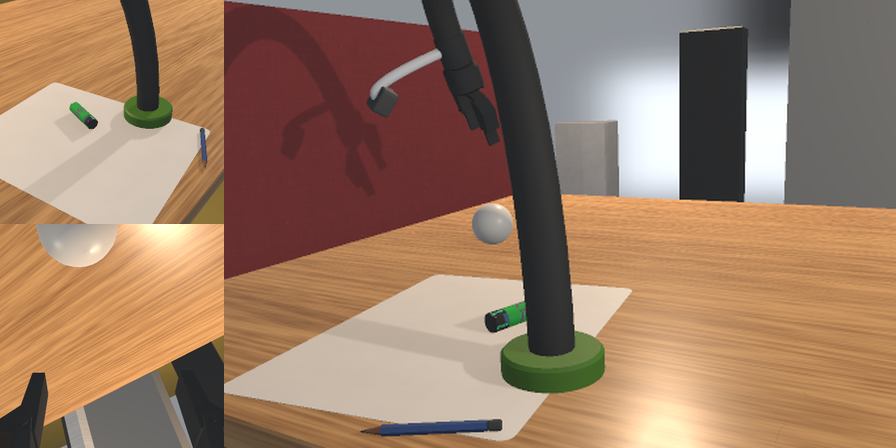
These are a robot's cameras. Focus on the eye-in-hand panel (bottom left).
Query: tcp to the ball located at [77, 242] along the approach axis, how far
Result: approximately 10.3 cm
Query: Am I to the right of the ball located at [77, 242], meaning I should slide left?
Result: yep
